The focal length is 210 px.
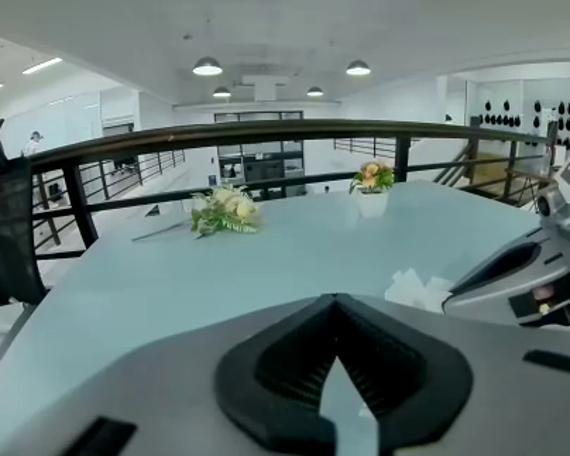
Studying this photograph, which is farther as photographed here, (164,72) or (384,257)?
(164,72)

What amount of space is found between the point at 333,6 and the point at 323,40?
1.216m

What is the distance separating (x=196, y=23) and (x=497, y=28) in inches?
202.11

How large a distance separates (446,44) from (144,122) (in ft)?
21.401

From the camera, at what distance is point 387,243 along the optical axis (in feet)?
1.279

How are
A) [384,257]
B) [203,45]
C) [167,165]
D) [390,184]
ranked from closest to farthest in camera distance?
[384,257], [390,184], [203,45], [167,165]

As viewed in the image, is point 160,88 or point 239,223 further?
point 160,88

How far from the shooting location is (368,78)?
4776mm

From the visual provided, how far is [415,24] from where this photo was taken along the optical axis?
7.583 feet

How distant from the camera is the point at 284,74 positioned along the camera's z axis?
207.46 inches

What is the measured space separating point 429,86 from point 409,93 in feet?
1.841

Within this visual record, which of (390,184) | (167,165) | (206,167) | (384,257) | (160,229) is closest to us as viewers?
(384,257)

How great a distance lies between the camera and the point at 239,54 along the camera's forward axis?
4.226 meters

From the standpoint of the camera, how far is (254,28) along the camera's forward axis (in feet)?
10.592

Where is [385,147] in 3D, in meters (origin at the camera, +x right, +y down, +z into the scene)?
(2.495, -1.982, 4.640)

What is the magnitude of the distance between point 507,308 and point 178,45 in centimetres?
575.1

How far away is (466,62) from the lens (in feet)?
6.802

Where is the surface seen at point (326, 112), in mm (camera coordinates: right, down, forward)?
(1289, -3843, 6296)

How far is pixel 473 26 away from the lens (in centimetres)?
148.7

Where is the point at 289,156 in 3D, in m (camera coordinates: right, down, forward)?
(0.127, -2.622, 7.538)

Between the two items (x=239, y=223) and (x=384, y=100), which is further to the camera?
(x=384, y=100)

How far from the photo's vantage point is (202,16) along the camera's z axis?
265.5 cm

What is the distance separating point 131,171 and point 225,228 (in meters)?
4.639
